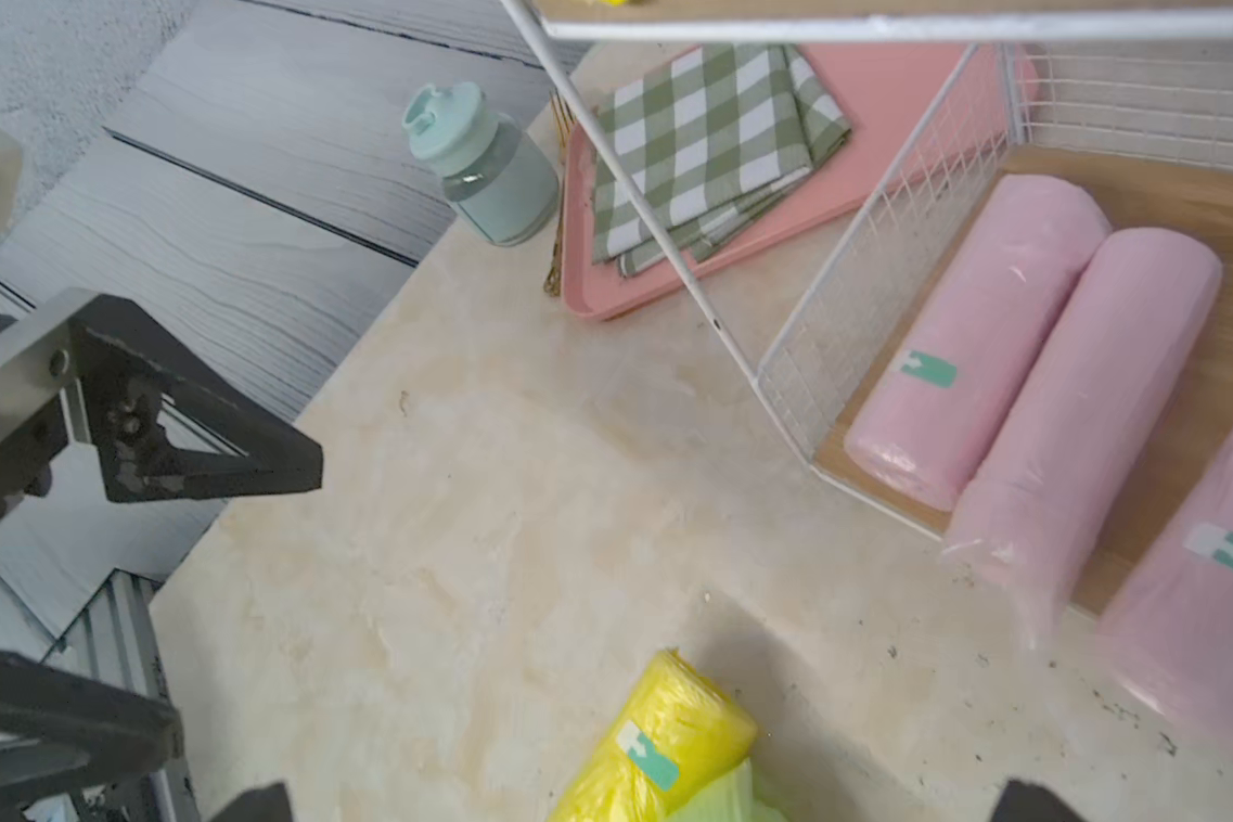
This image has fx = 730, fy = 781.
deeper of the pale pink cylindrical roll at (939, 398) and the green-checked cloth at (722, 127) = the green-checked cloth
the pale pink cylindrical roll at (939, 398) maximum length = 13.3 cm
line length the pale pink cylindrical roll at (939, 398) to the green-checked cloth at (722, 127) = 27.2 cm
